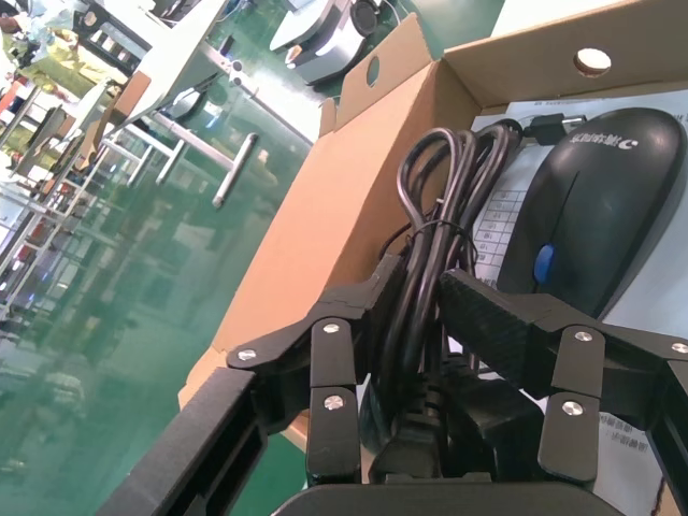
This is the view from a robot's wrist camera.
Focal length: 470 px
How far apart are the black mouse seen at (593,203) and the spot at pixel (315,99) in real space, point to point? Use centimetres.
approximately 242.3 centimetres
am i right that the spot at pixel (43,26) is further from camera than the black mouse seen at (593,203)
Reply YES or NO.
YES
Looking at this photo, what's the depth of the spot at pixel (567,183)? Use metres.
approximately 0.209 metres
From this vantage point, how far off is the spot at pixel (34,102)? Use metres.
approximately 4.594 metres
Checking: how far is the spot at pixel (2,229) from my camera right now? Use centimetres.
approximately 493.3 centimetres
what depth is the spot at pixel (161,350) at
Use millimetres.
approximately 2567 millimetres
